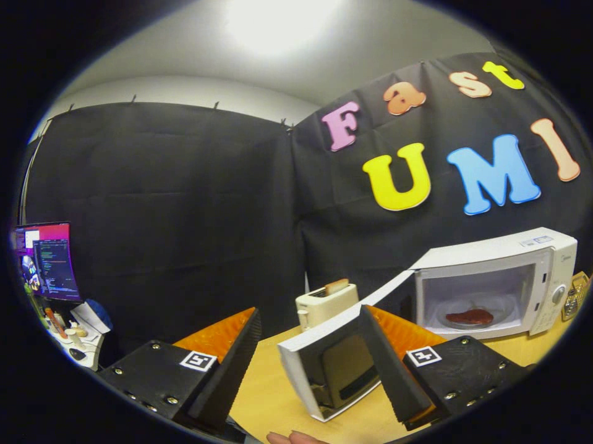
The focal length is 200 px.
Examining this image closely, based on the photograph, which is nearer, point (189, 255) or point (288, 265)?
point (189, 255)

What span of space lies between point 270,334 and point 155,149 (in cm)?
123.2

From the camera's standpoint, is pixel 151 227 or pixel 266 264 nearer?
pixel 151 227

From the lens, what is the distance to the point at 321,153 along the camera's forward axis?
1138 millimetres

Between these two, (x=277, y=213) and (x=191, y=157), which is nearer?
(x=191, y=157)

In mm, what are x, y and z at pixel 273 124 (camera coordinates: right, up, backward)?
(-172, 796, -1283)

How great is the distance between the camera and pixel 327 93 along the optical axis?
7.819 ft

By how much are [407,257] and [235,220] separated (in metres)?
0.805

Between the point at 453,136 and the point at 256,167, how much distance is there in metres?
1.012

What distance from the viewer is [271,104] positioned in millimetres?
2127

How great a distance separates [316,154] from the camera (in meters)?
1.159

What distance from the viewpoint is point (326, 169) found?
43.30 inches

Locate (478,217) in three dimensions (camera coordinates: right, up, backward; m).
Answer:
(0.657, 0.030, -0.514)

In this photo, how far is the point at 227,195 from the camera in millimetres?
963

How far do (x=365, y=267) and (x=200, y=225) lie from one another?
791 mm

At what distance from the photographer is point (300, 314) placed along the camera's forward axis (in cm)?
55.1

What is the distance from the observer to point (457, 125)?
1.797 ft

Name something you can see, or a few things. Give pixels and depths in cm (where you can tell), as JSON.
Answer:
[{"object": "small cream toaster", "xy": [326, 302], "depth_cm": 53.3}, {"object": "white microwave", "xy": [496, 289]}, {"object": "wooden table", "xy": [273, 395]}, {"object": "cluttered desk", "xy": [75, 335]}, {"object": "monitor", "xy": [47, 262]}]
